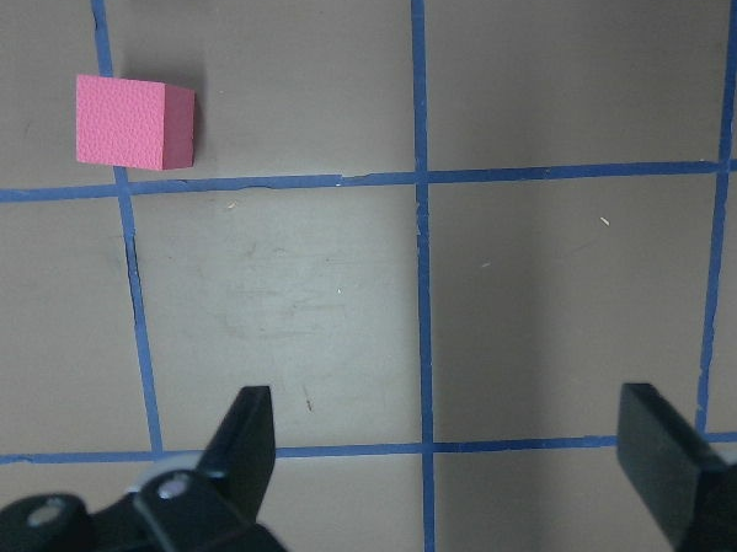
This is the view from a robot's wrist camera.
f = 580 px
> fingers to the pinkish-red block at 135,124 how far
1. 52.5 cm
2. 20.5 cm
3. 32.8 cm
4. 12.9 cm
3
